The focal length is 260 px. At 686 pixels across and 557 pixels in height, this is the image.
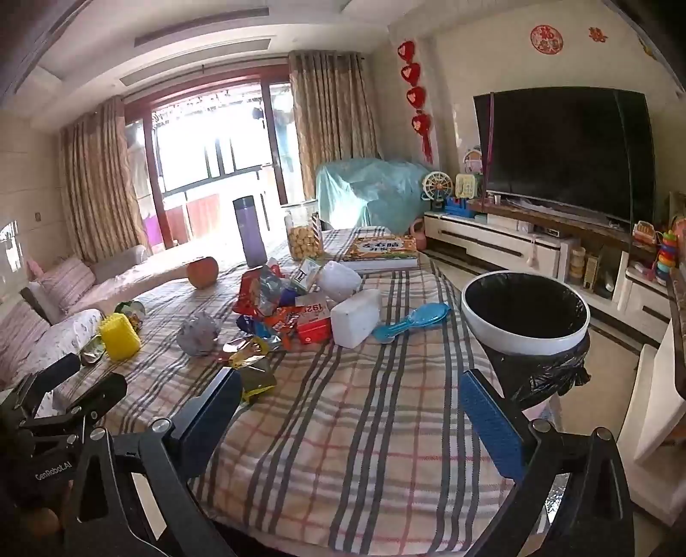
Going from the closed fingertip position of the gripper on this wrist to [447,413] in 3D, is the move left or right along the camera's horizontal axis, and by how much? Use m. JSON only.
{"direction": "right", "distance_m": 0.089}

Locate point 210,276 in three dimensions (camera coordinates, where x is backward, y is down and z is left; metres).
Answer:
(-0.625, -0.048, 0.361)

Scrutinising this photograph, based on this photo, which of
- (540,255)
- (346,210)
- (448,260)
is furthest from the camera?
(346,210)

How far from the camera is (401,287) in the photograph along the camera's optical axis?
43.7 centimetres

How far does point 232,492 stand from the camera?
0.547ft

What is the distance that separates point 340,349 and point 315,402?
0.085m

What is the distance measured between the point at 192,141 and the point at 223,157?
0.591 meters

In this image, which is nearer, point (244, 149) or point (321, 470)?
point (321, 470)

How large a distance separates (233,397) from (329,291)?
0.306 m

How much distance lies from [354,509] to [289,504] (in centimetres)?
5.3

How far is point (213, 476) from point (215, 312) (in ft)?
1.107

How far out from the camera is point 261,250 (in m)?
0.707

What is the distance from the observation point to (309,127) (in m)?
2.290

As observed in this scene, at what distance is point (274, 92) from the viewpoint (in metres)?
2.292

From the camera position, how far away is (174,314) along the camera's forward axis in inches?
19.09

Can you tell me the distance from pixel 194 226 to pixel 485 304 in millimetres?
4045

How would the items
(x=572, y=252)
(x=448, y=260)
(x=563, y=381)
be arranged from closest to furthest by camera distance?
(x=563, y=381) < (x=572, y=252) < (x=448, y=260)

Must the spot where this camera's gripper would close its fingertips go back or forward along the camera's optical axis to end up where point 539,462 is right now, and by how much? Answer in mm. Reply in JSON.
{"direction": "back", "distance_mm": 84}

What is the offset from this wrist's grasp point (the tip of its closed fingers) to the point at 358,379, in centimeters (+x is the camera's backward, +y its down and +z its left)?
(-14.4, 5.5, -0.9)

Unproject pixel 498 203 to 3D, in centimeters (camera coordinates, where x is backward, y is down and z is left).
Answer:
(-141.8, -57.9, -95.5)

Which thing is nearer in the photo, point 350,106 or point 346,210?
point 346,210

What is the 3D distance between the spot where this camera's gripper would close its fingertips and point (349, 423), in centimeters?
12.7

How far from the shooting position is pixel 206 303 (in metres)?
0.500

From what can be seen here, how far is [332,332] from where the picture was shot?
13.76 inches

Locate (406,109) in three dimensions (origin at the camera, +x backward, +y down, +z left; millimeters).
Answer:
(-2126, -1854, -577)

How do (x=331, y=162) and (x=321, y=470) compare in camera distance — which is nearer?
(x=321, y=470)

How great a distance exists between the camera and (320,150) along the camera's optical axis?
2453mm
